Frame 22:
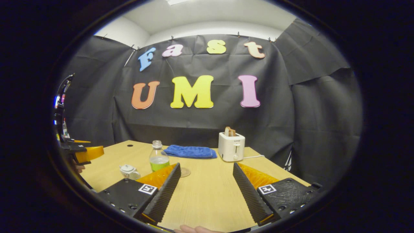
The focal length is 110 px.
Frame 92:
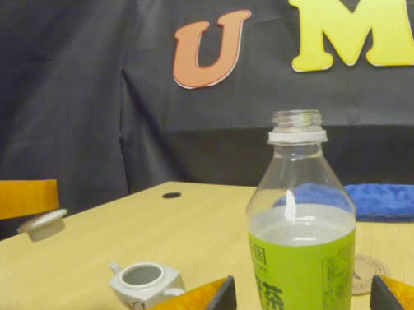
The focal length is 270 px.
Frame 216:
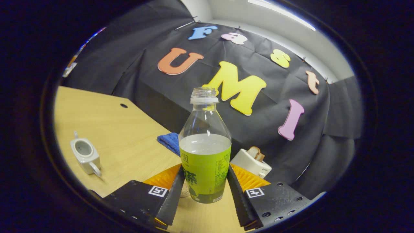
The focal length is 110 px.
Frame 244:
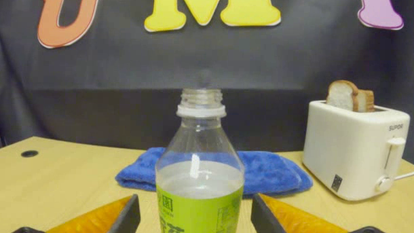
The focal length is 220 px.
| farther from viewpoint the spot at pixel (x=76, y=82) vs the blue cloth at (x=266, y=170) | spot at pixel (x=76, y=82) |
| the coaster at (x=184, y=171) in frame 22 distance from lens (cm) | 42.9 |
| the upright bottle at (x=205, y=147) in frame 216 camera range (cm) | 9.8 |
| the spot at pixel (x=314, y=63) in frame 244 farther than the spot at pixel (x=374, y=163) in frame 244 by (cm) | 21.1 |
